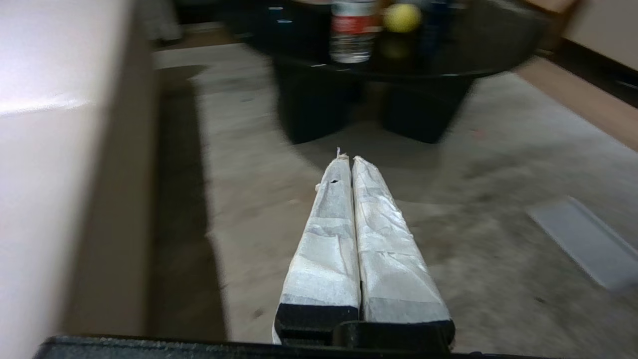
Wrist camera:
the surface at x=228, y=56 distance from lens - 64.1 inches
estimated depth of the surface at x=460, y=268 - 32.9 inches
farther from viewpoint the surface at x=465, y=219 vs the surface at x=343, y=71 - The surface at x=465, y=219
true distance the surface at x=465, y=219 to the surface at x=586, y=188 - 18.5 inches
the surface at x=586, y=188 camera depth - 41.3 inches
camera range to the surface at x=284, y=103 - 40.9 inches
